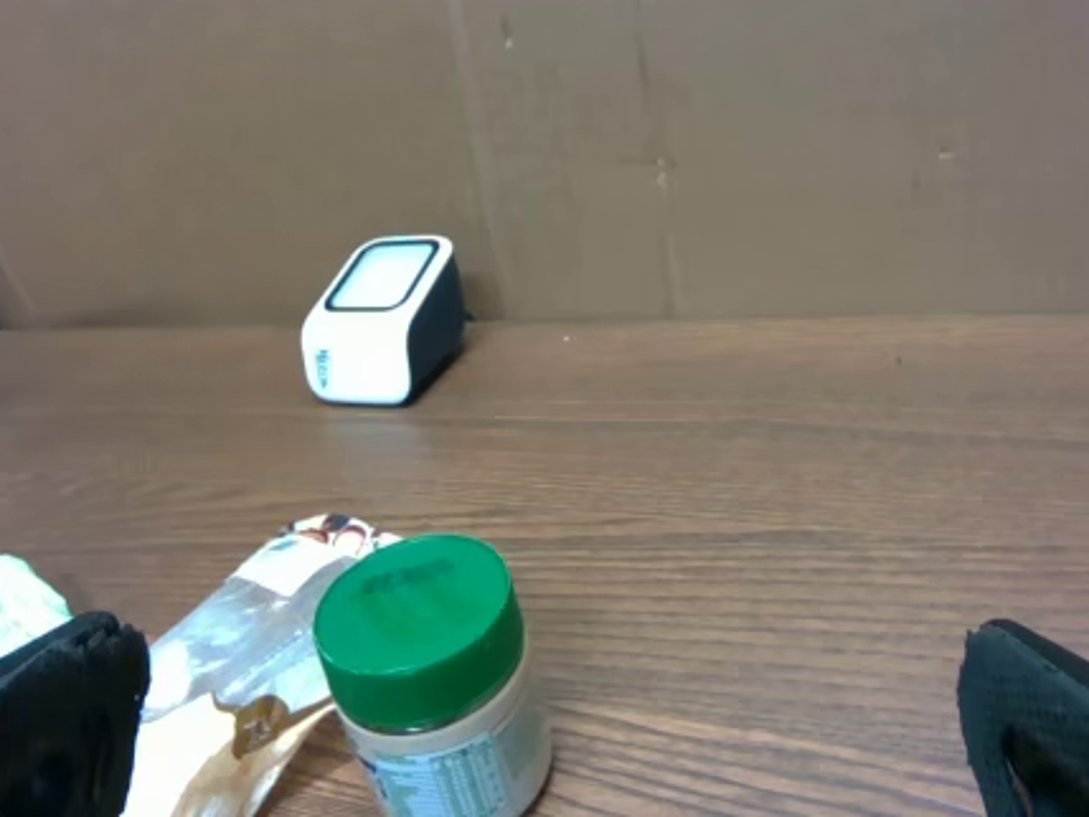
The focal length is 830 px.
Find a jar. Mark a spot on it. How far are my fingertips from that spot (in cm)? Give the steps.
Where the fingertips would meet: at (567, 658), depth ≈ 9.5 cm
Jar: at (420, 627), depth ≈ 25.5 cm
Ahead = object depth − fingertip depth = 25.5 − 9.5 = 16.0 cm
Right of the fingertips ≈ -4.6 cm
Down from the fingertips ≈ 4.9 cm
Total distance = √(ahead² + right² + down²) = √(16.0² + (-4.6)² + 4.9²) = 17.4 cm
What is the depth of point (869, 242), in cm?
57.9
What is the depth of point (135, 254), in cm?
82.8
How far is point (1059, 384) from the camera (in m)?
0.476
